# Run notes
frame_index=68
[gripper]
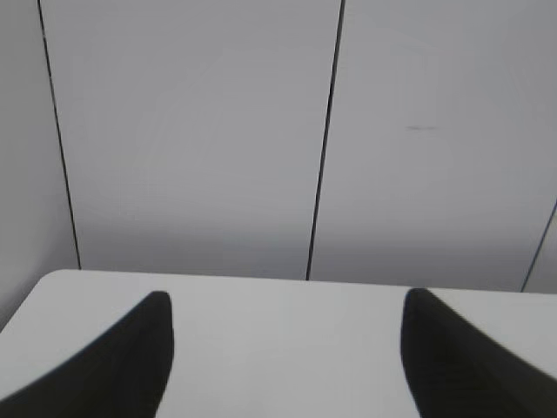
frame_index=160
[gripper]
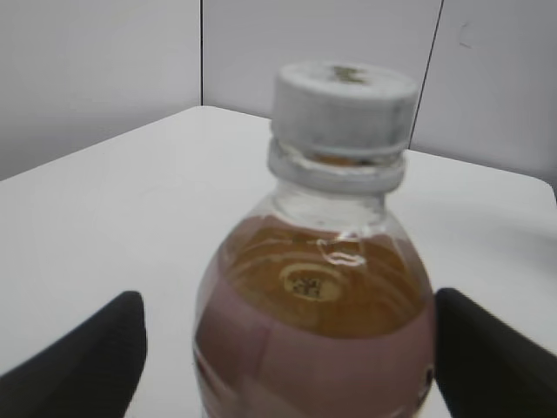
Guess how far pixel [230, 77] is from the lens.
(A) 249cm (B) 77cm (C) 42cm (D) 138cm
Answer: (B) 77cm
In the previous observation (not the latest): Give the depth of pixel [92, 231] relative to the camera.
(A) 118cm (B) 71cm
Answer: (B) 71cm
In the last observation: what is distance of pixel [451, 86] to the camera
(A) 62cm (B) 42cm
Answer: (A) 62cm
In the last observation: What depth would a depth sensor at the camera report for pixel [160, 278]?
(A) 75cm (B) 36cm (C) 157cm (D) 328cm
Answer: (B) 36cm
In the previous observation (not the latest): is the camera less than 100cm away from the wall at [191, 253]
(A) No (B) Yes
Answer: (B) Yes
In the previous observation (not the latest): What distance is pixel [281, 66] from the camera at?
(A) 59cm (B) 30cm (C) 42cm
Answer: (A) 59cm
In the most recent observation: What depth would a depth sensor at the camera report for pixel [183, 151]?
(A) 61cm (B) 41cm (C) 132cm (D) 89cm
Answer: (A) 61cm
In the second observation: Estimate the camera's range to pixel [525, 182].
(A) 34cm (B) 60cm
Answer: (B) 60cm
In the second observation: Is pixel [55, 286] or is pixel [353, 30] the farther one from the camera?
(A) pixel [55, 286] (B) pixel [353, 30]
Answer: (B) pixel [353, 30]
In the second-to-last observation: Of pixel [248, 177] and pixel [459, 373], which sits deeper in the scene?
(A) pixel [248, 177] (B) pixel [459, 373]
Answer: (A) pixel [248, 177]
